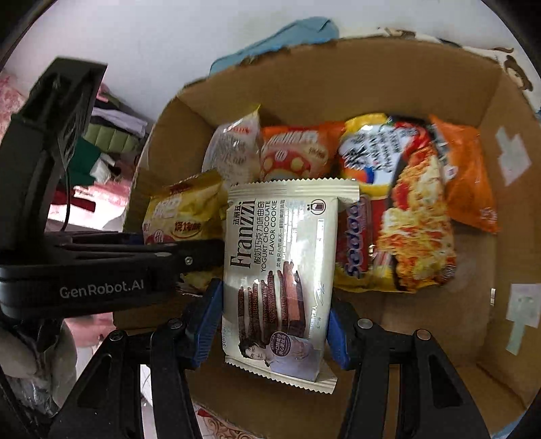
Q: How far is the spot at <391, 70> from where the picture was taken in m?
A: 0.102
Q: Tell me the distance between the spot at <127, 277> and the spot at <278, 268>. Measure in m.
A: 0.070
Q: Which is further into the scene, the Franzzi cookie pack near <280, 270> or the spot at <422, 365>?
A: Franzzi cookie pack near <280, 270>
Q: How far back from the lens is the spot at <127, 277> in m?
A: 0.075
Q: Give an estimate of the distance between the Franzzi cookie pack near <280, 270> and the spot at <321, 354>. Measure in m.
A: 0.048
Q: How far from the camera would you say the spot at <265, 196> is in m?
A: 0.104
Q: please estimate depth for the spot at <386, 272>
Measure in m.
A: 0.131
